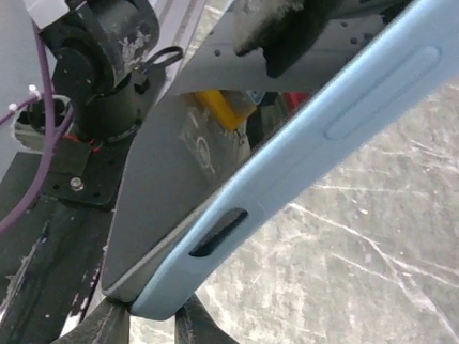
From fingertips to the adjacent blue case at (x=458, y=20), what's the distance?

11.2cm

